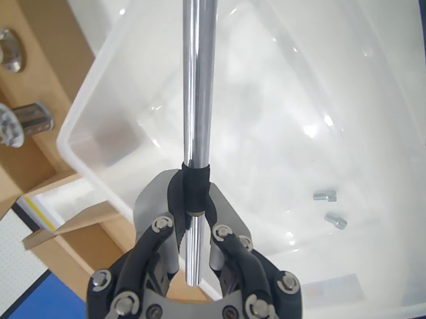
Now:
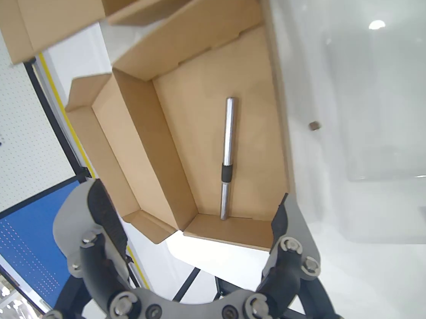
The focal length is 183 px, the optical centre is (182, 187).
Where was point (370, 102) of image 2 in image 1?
[235, 208]
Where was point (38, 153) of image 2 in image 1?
[15, 250]
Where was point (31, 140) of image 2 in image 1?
[5, 240]
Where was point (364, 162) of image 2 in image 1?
[255, 243]
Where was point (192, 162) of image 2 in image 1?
hidden
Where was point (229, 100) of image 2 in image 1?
hidden
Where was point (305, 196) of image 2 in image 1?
hidden
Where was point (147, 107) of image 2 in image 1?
[85, 231]
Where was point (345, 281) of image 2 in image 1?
out of view
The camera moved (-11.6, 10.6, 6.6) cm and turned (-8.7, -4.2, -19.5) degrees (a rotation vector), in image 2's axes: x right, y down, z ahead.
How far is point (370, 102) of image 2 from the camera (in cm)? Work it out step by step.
Same point in image 1: (235, 208)
Lens distortion: too large to triangulate
Depth ~ 17.2 cm
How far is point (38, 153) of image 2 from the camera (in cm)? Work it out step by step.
Same point in image 1: (15, 250)
Lens distortion: too large to triangulate
Depth ~ 142.7 cm
